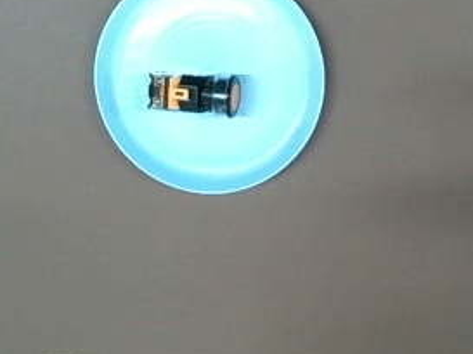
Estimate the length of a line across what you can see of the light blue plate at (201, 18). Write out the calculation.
Actual span ≈ 18.3 cm
Opposite edges: (96, 78), (323, 78)
Apparent span = 323 − 96 = 227 px
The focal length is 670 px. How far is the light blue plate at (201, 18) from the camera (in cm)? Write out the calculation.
Distance from the camera = focal length × actual span ÷ apparent span = 670 × 18.3 ÷ 227 = 54.0 cm
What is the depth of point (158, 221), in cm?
57.6
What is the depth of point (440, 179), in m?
0.57
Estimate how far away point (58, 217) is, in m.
0.58
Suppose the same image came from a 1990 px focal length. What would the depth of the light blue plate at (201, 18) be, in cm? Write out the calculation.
Distance from the camera = focal length × actual span ÷ apparent span = 1990 × 18.3 ÷ 227 = 160.4 cm
